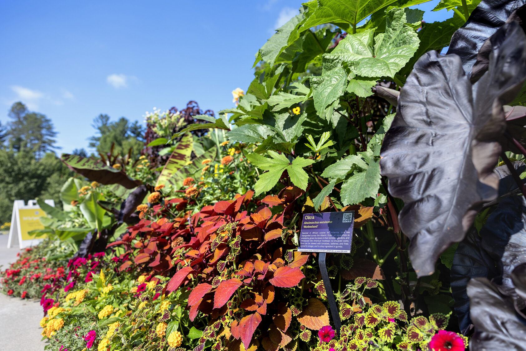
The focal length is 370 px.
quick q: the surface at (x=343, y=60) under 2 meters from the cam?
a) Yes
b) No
a) Yes
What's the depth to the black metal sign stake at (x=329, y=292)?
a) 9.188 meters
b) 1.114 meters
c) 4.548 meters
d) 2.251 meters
b) 1.114 meters
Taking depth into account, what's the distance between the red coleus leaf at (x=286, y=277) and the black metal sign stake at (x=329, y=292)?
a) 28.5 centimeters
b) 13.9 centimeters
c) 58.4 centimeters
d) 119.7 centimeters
b) 13.9 centimeters
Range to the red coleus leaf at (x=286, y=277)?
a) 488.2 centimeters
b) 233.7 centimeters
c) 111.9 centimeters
c) 111.9 centimeters
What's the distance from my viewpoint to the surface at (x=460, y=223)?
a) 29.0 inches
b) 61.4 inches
a) 29.0 inches
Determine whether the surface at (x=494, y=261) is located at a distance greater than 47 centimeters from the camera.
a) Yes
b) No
a) Yes
